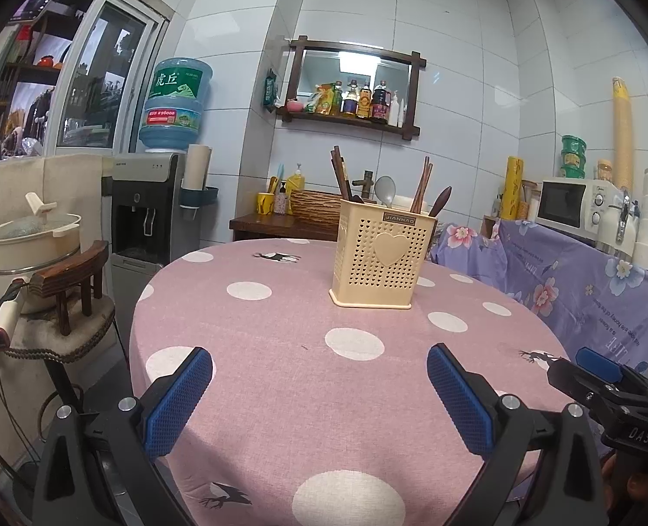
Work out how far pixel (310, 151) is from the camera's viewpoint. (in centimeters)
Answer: 137.1 centimeters
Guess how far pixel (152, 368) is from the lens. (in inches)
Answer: 7.7 inches
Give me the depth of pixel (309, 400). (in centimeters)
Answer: 20.6 centimeters
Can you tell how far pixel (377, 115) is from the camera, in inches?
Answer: 46.5 inches
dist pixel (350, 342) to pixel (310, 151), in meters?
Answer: 1.282 meters
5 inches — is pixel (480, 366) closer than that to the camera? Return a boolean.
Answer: False
